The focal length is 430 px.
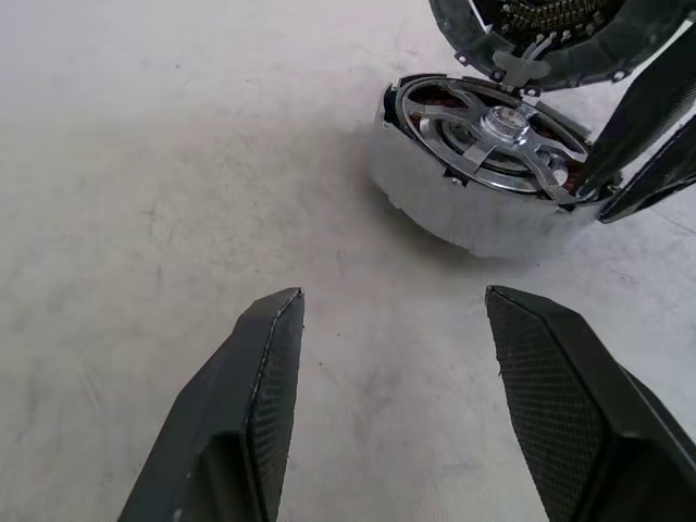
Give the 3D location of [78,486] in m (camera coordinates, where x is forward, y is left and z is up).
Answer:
(0.084, 0.054, -0.044)

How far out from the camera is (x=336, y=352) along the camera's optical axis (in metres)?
0.113

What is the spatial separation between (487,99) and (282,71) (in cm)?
10.0

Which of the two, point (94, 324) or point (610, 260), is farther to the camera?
point (610, 260)

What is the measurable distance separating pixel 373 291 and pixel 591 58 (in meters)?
0.089

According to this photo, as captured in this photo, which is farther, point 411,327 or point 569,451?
point 411,327

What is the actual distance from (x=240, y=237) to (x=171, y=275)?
2.4cm

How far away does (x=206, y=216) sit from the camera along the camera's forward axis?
0.445 ft

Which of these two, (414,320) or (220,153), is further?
(220,153)

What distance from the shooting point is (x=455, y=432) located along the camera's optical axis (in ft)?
0.336

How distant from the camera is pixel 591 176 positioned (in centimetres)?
13.5

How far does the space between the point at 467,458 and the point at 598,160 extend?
0.336 feet

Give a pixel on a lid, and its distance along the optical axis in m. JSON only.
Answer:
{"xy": [543, 45], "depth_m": 0.123}

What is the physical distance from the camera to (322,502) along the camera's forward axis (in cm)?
8.8

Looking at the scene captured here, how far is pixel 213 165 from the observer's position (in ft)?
0.494

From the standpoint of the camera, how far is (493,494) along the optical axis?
0.303 feet

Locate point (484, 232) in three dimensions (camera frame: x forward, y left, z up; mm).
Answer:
(127, -40, 10)

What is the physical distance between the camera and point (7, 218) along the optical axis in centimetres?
12.3
